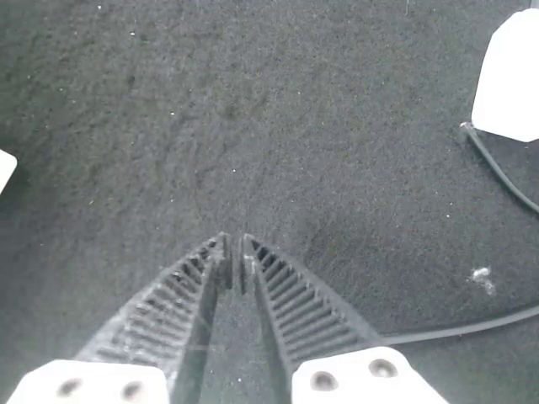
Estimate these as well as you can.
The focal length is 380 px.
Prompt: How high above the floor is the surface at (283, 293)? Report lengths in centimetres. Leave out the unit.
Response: 5.9

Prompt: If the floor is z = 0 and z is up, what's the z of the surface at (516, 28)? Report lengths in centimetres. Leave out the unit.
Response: 1.6

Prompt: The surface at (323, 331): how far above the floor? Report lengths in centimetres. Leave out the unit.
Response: 7.2

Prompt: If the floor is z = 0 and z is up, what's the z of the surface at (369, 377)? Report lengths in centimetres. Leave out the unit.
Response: 8.5

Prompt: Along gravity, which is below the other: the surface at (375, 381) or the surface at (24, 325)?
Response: surface at (24, 325)

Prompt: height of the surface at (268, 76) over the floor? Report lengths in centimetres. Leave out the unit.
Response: 0.0

